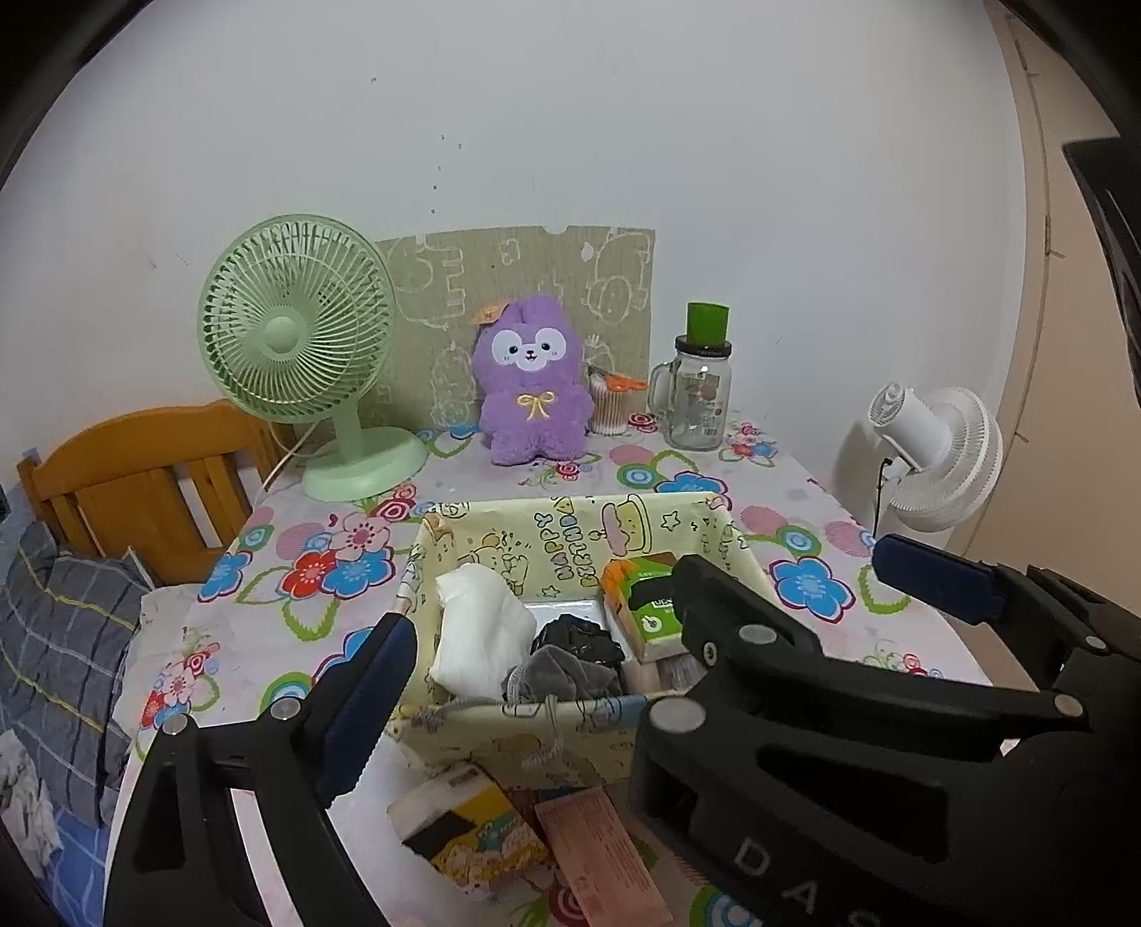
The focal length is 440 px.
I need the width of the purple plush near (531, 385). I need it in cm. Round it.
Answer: about 13 centimetres
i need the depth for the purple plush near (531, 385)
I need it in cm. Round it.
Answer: about 50 centimetres
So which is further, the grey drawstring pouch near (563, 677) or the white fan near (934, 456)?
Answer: the white fan
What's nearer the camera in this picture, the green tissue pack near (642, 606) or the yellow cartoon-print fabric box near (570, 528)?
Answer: the green tissue pack
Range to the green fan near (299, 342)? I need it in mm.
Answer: about 323 millimetres
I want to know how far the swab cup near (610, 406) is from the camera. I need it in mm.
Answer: about 573 millimetres
